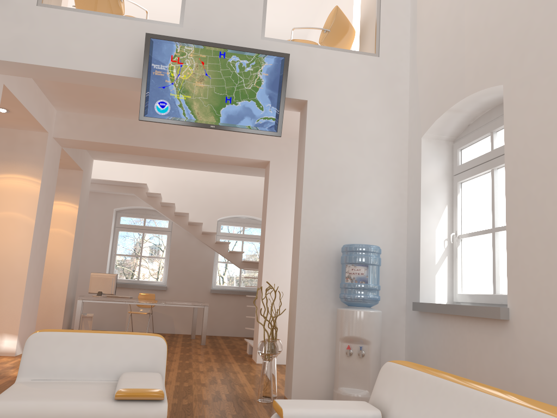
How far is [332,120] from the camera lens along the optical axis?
16.5 feet

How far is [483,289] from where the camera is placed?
4.69m

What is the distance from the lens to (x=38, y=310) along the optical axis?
8.35 m

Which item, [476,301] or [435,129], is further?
[435,129]

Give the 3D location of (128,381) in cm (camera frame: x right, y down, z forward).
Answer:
(-89, 102, 284)

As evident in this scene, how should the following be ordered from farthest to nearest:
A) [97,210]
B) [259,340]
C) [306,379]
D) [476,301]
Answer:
[97,210] → [259,340] → [306,379] → [476,301]

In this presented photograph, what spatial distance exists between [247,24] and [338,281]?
281cm

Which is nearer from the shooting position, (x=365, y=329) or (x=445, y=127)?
(x=365, y=329)

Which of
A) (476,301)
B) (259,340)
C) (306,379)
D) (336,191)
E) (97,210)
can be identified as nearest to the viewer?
(476,301)

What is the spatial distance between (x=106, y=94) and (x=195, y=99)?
217 cm

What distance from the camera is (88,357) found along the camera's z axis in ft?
10.4

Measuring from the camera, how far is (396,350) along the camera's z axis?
475 cm

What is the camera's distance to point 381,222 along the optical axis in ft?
16.2

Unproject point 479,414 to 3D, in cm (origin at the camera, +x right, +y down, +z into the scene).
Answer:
(79, 81, 189)

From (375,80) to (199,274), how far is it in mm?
6889

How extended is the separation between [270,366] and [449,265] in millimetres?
1974

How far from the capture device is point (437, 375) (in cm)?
231

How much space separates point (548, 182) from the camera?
9.89 feet

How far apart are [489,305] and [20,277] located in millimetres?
5631

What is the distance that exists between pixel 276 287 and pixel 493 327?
401 centimetres

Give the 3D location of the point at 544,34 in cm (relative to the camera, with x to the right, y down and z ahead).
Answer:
(175, -115, 318)

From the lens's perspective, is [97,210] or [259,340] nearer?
[259,340]

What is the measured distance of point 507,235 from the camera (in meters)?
3.37
